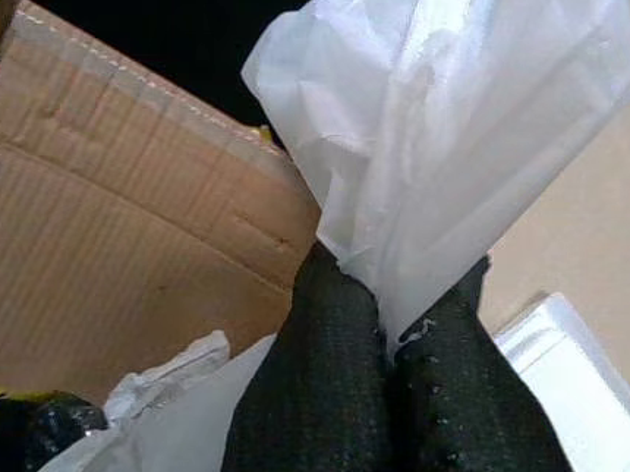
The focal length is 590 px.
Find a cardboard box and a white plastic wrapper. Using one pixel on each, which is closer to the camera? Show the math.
Cardboard box: pixel (71, 219), depth ~ 23.2 cm
White plastic wrapper: pixel (465, 53), depth ~ 7.8 cm
Comparison: 7.8 < 23.2
Closer to the camera: white plastic wrapper
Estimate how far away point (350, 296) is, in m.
0.071
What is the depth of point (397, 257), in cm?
7.5
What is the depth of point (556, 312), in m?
0.467
